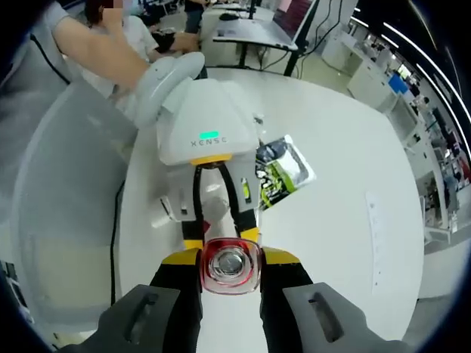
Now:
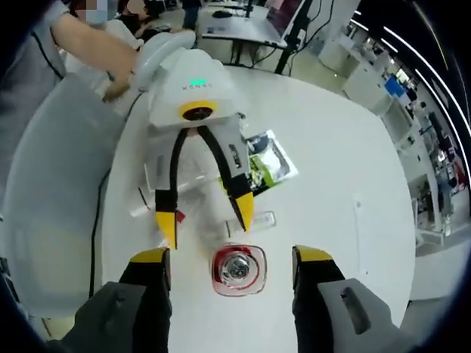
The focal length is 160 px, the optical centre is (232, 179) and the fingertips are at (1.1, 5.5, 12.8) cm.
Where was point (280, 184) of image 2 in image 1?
[299, 189]
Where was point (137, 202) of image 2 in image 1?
[158, 213]
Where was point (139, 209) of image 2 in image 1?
[161, 220]
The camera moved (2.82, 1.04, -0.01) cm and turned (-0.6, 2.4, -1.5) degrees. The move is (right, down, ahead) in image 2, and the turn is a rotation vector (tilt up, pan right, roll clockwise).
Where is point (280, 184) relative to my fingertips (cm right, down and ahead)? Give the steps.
In image 1: (299, 189)
Lens distortion: too large to triangulate
Depth ≈ 31.2 cm
Right of the camera ≈ 9.5 cm
Down from the camera ≈ 1.1 cm
Offset = (right, down, depth) − fingertips = (9.5, 1.1, 31.2) − (1.1, 5.5, 12.8) = (8.4, -4.4, 18.4) cm
Would closing now pinch that exact spot? no
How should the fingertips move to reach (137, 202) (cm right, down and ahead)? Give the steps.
In image 1: (158, 213)
Lens distortion: too large to triangulate
Depth ≈ 22.7 cm
Right of the camera ≈ -15.6 cm
Down from the camera ≈ 3.8 cm
Offset = (right, down, depth) − fingertips = (-15.6, 3.8, 22.7) − (1.1, 5.5, 12.8) = (-16.7, -1.7, 9.9) cm
Would closing now pinch that exact spot? no
